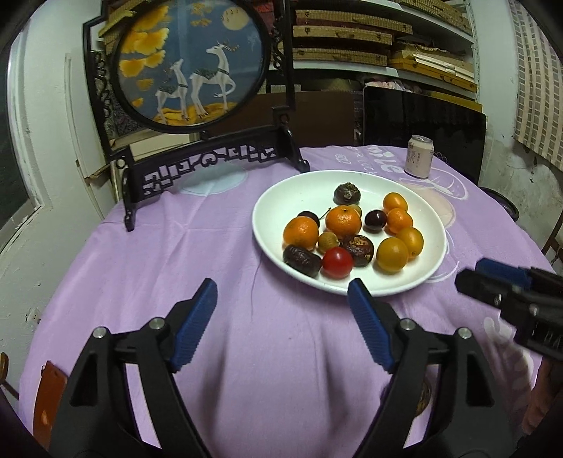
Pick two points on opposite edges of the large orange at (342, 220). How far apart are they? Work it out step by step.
Physical span ≈ 4.3 cm
Opposite edges: (326, 227), (359, 215)
Apparent span = √((359 - 326)² + (227 - 215)²) = 35 px
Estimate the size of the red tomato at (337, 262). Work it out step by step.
Physical span ≈ 3.0 cm
Opposite edges: (330, 276), (345, 249)
Apparent span = √((345 - 330)² + (276 - 249)²) = 31 px
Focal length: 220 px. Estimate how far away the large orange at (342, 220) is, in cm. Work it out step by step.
Distance from the camera = focal length · physical span / apparent span = 220 · 4.3 / 35 = 27.0 cm
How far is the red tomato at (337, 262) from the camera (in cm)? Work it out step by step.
Distance from the camera = focal length · physical span / apparent span = 220 · 3.0 / 31 = 21.3 cm
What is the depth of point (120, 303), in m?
0.196
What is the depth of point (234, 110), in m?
0.379
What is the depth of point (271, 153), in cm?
47.8
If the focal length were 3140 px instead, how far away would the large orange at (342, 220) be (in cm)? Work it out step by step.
Distance from the camera = focal length · physical span / apparent span = 3140 · 4.3 / 35 = 385.8 cm
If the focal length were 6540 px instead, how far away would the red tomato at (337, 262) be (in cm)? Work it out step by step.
Distance from the camera = focal length · physical span / apparent span = 6540 · 3.0 / 31 = 632.9 cm
